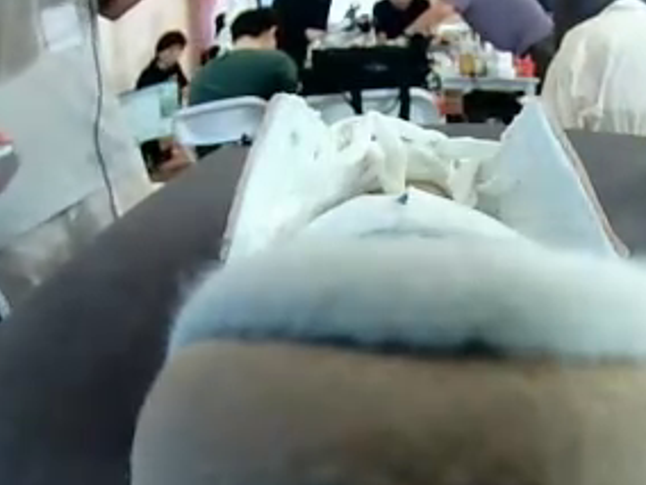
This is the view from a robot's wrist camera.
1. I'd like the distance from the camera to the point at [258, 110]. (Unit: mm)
1592 mm
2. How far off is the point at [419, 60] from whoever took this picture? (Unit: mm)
1229 mm
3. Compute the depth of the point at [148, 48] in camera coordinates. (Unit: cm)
360.1 cm
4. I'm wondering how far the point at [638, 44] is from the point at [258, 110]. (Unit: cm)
115.3 cm
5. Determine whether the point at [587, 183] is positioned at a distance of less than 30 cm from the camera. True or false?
false
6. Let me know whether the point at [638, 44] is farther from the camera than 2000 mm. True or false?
false
